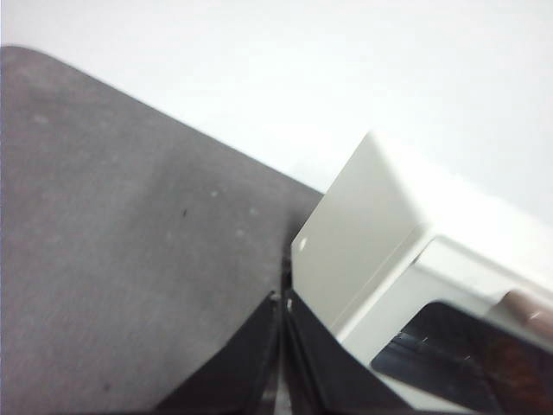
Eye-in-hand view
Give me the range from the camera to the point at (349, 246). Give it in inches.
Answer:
13.7 inches
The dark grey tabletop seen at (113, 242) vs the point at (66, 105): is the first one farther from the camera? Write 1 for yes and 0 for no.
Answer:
0
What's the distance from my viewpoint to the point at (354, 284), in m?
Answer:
0.312 meters
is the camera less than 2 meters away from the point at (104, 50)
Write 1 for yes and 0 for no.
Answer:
1
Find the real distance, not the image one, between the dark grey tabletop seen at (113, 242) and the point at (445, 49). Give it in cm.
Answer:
58.8 centimeters
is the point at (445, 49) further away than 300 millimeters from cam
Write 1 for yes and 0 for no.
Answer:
1
